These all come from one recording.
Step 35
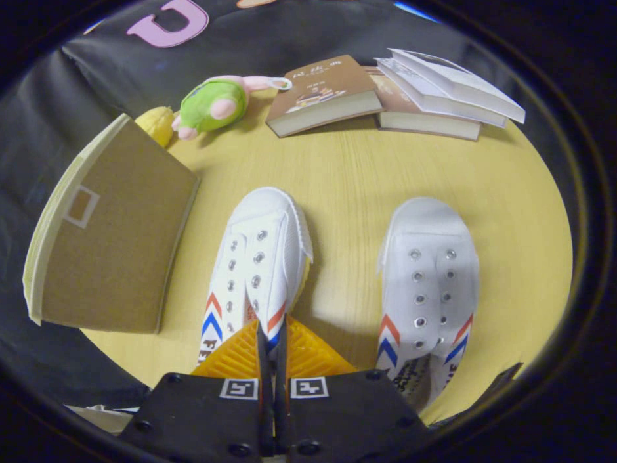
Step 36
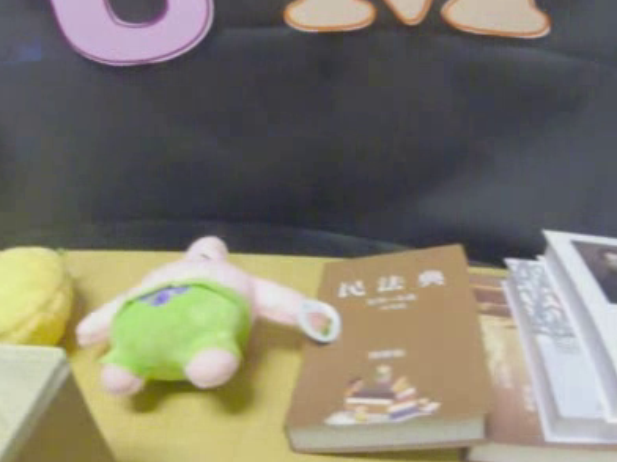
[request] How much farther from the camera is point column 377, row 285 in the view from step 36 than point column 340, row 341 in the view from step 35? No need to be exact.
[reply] 386 mm.
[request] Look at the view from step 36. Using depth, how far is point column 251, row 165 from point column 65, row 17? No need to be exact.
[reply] Roughly 422 mm.
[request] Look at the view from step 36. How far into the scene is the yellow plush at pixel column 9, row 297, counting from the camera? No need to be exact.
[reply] Roughly 489 mm.
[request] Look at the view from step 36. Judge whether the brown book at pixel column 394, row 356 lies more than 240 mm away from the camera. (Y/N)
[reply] Y.
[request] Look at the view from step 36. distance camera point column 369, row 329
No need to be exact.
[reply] Roughly 490 mm.
